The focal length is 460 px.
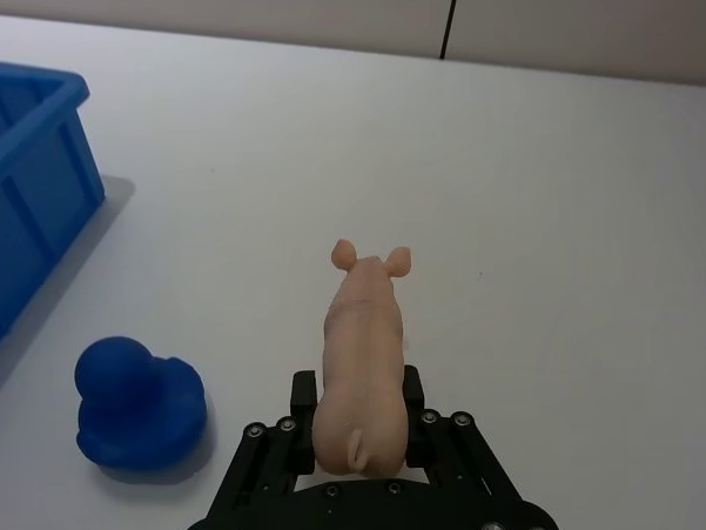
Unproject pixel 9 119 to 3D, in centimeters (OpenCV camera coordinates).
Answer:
(-18.9, -8.1, 24.9)

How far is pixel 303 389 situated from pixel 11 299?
0.495 feet

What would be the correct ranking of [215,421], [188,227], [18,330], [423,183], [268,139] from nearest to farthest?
[215,421]
[18,330]
[188,227]
[423,183]
[268,139]

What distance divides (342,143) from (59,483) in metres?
0.269

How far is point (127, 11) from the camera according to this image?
1.473 ft

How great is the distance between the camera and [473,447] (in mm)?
138

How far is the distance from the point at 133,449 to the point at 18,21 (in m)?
0.485

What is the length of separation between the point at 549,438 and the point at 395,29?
405mm

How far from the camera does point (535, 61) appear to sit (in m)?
0.474

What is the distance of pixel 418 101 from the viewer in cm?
40.3

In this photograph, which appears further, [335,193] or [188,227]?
[335,193]

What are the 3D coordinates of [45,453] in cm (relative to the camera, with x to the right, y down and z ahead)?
(-11.9, 7.3, 17.4)

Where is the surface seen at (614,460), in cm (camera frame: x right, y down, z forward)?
(10.8, 8.0, 19.1)

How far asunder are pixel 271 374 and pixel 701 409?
0.643 ft

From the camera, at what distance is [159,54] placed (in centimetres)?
42.0

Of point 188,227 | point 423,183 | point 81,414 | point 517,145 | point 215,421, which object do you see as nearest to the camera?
point 81,414

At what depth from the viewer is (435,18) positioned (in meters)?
0.448

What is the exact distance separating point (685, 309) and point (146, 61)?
45.0 cm

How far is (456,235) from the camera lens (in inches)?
11.29

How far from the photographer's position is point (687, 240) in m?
0.301

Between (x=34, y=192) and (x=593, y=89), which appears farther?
(x=593, y=89)

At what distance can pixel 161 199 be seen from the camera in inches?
11.29

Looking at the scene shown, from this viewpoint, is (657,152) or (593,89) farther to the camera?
(593,89)
